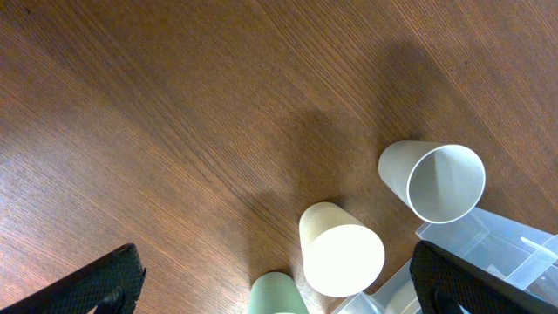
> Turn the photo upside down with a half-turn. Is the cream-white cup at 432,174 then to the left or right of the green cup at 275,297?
Left
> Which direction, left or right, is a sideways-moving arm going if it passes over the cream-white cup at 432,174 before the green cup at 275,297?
Left
